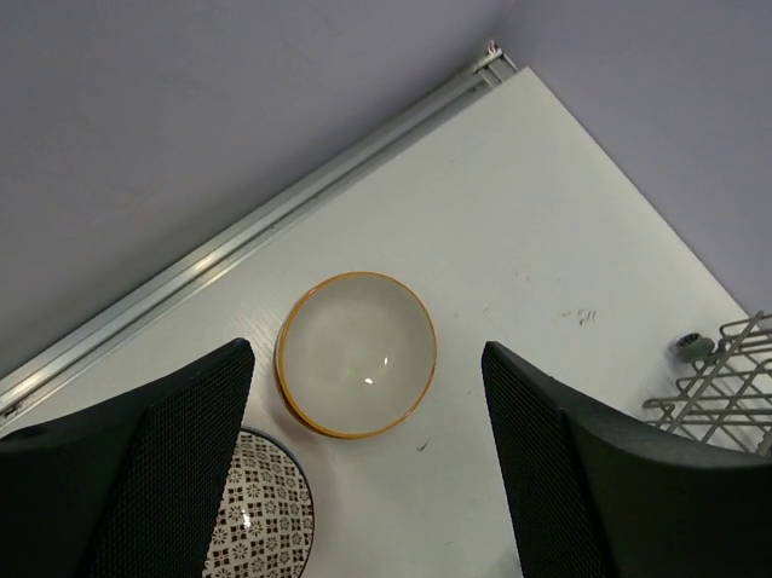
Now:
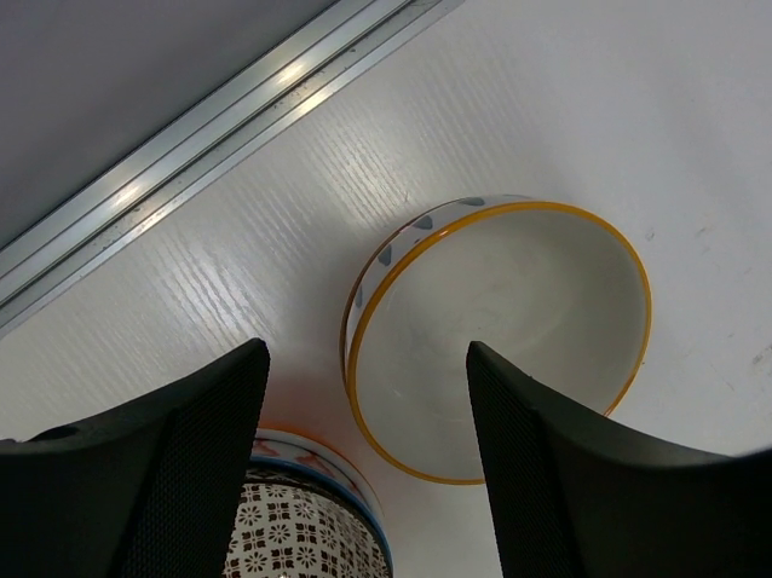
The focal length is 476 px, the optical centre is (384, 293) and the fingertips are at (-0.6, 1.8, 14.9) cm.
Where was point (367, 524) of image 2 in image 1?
[293, 462]
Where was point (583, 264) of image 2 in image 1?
[396, 312]
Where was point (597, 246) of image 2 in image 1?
[398, 298]
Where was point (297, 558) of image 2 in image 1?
[246, 493]
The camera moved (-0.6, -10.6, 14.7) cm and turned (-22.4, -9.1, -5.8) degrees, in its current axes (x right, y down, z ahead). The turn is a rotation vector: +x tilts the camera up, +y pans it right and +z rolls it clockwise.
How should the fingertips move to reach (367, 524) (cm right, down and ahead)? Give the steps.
In image 1: (293, 462)
Lens distortion: small
With the camera's turn undone = (293, 462) rotated by (22.4, 9.1, 5.8) degrees = (367, 262)
Disparity in y = 262 - 524 = -262 px
Pixels from centre = 262 - 293 = -31 px
Depth = (focal length × move down - pixels from centre × move ahead) / disparity = (476 × (-10.6) - (-31) × 14.7) / (-262) = (-5045.6 - (-455.7)) / (-262) = -4589.9 / (-262) = 17.5 cm
Right of the camera = (x - centre x) × depth / focal length = (367 - 384) × 17.5 / 476 = -0.6 cm
Down from the camera = (y - centre y) × depth / focal length = (524 - 293) × 17.5 / 476 = 8.5 cm
From the fingertips = (right, down, depth) - fingertips = (-0.6, 8.5, 17.5) - (-0.6, 1.8, 14.9) = (0.0, 6.7, 2.6) cm
Is that point where the fingertips would close? no
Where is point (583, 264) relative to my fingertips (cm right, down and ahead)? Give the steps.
In image 1: (396, 312)
Lens distortion: small
With the camera's turn undone = (396, 312) rotated by (22.4, 9.1, 5.8) degrees = (485, 123)
Disparity in y = 123 - 264 = -141 px
Pixels from centre = 123 - 293 = -170 px
Depth = (focal length × move down - pixels from centre × move ahead) / disparity = (476 × (-10.6) - (-170) × 14.7) / (-141) = (-5045.6 - (-2499)) / (-141) = -2546.6 / (-141) = 18.1 cm
Right of the camera = (x - centre x) × depth / focal length = (583 - 384) × 18.1 / 476 = 7.6 cm
Down from the camera = (y - centre y) × depth / focal length = (264 - 293) × 18.1 / 476 = -1.1 cm
From the fingertips = (right, down, depth) - fingertips = (7.6, -1.1, 18.1) - (-0.6, 1.8, 14.9) = (8.2, -2.9, 3.2) cm
Is that point where the fingertips would close? no
